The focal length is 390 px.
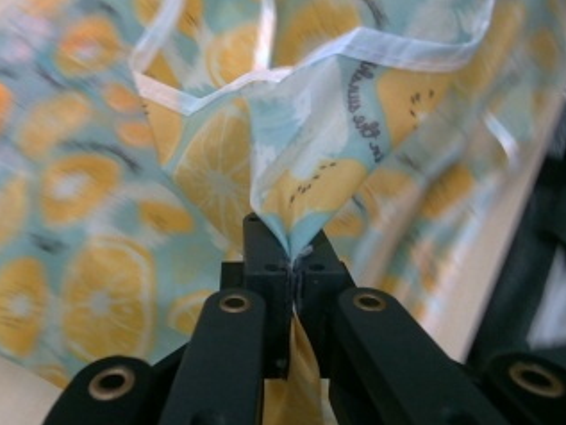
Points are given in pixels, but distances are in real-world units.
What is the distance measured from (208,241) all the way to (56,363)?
0.107 meters

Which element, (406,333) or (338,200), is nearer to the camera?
(406,333)

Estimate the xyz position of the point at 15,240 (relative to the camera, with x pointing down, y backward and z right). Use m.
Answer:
(0.017, -0.224, -0.166)

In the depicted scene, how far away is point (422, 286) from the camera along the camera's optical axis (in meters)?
0.250

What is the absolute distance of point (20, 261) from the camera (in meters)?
0.218

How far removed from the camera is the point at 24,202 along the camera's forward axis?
0.768 feet

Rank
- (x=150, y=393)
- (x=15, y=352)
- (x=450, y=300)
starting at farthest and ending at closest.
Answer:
(x=450, y=300), (x=15, y=352), (x=150, y=393)

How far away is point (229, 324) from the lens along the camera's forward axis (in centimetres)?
6.6

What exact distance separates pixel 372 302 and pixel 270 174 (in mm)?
48

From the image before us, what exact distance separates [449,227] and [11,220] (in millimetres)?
283

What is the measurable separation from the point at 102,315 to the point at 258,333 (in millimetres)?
179

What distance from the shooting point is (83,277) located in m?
0.216

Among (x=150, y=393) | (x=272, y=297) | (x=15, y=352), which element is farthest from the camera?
(x=15, y=352)

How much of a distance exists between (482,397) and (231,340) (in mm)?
35

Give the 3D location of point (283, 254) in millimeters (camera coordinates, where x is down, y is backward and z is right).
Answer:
(10, -90, 0)

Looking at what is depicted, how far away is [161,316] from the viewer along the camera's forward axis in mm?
210

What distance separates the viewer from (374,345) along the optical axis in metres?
0.062

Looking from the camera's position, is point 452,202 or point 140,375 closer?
point 140,375

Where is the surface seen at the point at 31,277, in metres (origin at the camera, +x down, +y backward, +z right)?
(0.039, -0.216, -0.149)

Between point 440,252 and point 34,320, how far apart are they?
0.817ft

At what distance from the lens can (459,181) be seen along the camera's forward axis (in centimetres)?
27.8

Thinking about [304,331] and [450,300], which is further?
[450,300]

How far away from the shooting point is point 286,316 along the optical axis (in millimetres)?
83
